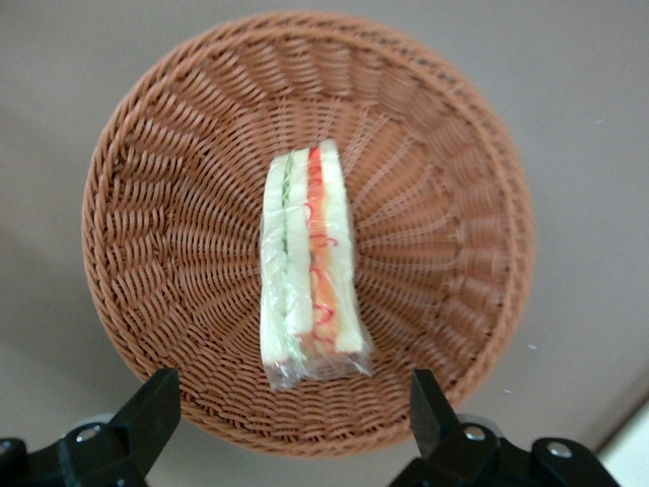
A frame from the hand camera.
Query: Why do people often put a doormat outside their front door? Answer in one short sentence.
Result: It lets people wipe dirt off their shoes before going inside.
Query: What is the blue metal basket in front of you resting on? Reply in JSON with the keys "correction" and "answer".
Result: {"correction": "The basket is brown and woven, not blue metal.", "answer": "a plain grey surface"}
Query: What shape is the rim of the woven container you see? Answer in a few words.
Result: Roughly circular
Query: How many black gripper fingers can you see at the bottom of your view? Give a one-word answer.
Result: Two
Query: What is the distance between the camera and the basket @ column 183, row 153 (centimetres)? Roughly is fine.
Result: Approx. 28 cm
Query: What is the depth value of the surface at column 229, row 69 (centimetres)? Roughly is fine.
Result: Approx. 25 cm
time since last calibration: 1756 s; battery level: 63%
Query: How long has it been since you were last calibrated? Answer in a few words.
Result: 1756 s
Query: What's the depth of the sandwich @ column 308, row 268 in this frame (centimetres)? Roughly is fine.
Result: Approx. 20 cm
